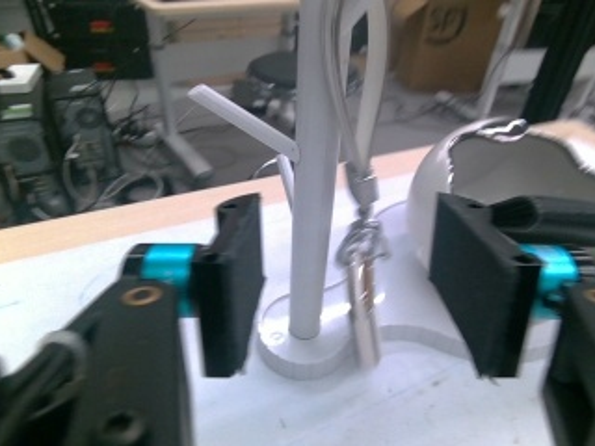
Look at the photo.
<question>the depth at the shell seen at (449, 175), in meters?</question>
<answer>Estimated at 0.23 meters.</answer>
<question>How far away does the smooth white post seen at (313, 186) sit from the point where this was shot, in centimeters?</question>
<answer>Somewhere near 19 centimeters.</answer>
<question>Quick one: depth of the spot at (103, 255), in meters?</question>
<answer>That's 0.32 meters.</answer>
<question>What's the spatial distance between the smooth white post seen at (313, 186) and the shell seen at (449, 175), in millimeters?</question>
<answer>About 95 millimeters apart.</answer>
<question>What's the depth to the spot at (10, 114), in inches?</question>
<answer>Roughly 47 inches.</answer>
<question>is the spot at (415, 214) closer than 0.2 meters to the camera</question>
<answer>No</answer>
